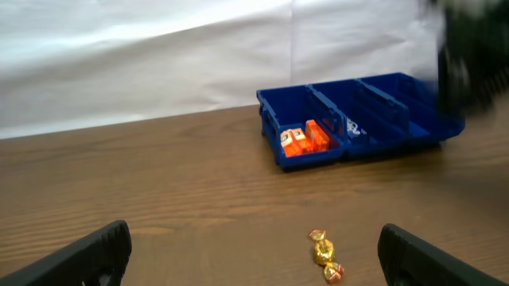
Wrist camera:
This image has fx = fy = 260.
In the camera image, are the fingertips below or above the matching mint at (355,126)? below
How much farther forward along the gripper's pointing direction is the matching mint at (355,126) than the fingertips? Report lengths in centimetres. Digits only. 35.1
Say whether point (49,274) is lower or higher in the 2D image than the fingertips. lower
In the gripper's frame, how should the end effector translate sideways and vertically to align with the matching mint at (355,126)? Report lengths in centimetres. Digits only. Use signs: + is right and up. 16.1, -9.8
